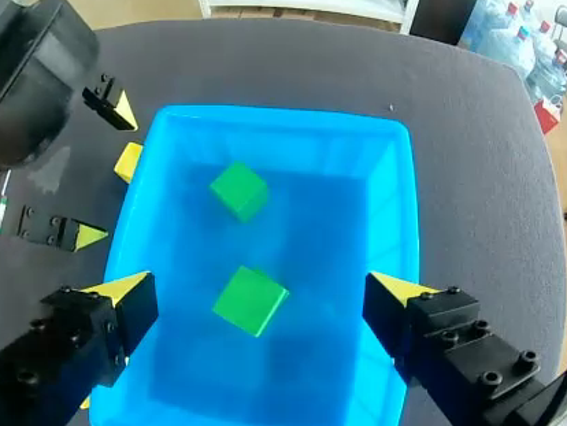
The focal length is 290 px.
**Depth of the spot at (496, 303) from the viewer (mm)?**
194 millimeters

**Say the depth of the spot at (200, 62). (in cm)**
28.5 centimeters

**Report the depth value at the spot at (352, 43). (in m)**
0.288 meters

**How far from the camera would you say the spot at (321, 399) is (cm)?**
17.5 centimeters

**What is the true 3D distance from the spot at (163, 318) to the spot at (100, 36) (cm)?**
42.0 centimeters

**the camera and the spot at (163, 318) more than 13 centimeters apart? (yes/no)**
yes

